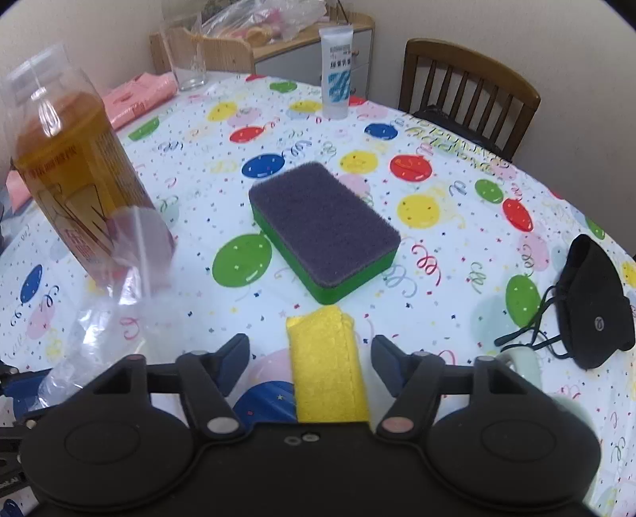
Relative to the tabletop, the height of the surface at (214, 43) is 6.1 cm.
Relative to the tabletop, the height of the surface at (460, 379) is 9.5 cm.
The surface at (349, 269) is 2.7 cm above the tabletop.
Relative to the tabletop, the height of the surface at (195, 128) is 0.0 cm.
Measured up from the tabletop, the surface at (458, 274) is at 0.0 cm.
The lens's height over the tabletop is 18.1 cm.
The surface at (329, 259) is 2.8 cm above the tabletop.
